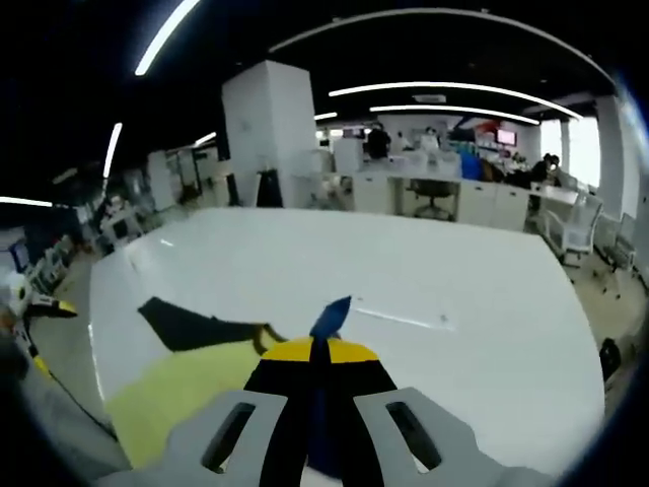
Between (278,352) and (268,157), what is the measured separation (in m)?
2.969

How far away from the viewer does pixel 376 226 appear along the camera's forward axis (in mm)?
861

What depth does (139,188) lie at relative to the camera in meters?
3.946

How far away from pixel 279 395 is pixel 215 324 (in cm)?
46.7

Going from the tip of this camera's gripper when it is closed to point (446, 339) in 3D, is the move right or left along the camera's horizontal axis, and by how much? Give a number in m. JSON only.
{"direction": "right", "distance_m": 0.229}

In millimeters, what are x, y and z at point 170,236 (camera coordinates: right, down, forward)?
(-950, -46, 1129)

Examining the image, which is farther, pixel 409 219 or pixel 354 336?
pixel 409 219

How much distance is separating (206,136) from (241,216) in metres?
5.236

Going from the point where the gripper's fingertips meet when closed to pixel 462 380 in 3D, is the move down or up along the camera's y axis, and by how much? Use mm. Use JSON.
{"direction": "down", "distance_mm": 168}

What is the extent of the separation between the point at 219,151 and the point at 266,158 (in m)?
1.110

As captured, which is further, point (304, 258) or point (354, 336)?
point (304, 258)

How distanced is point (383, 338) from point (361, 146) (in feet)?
7.980

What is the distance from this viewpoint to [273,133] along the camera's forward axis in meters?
2.506

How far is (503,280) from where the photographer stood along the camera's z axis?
0.423m

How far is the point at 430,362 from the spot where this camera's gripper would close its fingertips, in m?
0.285

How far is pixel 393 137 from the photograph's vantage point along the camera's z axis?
5504mm

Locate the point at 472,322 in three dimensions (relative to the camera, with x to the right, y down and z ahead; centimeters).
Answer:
(31.6, 16.3, 34.5)

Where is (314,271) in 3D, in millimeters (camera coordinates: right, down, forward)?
(-16, 79, 617)

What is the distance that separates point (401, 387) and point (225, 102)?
381.6 cm

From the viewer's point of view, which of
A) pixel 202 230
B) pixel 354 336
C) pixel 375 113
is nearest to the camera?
pixel 354 336

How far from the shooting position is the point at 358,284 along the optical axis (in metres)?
0.532

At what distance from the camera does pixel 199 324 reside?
0.439m

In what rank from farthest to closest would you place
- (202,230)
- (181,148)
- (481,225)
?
1. (181,148)
2. (481,225)
3. (202,230)

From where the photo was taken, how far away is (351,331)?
15.66 inches

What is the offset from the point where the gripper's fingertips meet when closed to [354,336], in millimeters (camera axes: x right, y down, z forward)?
(54, 123, 257)

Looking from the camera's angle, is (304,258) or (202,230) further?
(202,230)

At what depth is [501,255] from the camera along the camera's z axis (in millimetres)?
527
